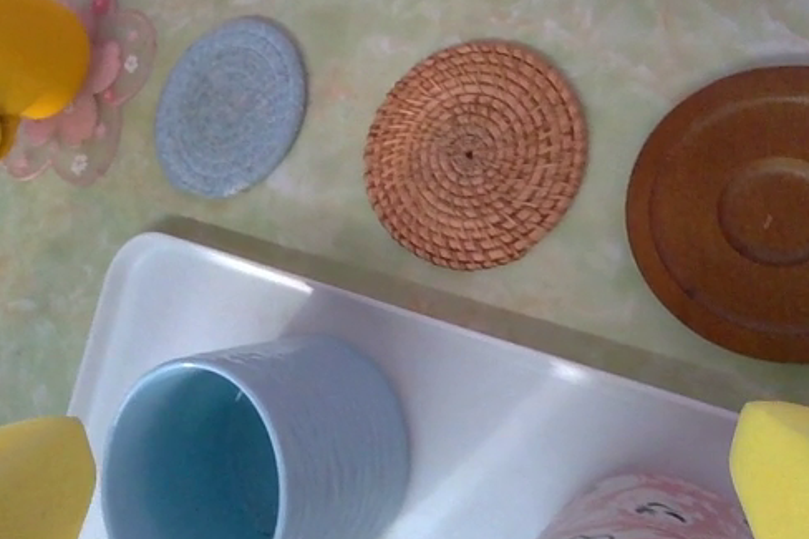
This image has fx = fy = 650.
**If the robot kept only the left half of the image, would the blue cup still be visible?
Options: no | yes**
yes

**Of the right or left border of the picture, which does the blue cup sit nearer to?
Options: right | left**
left

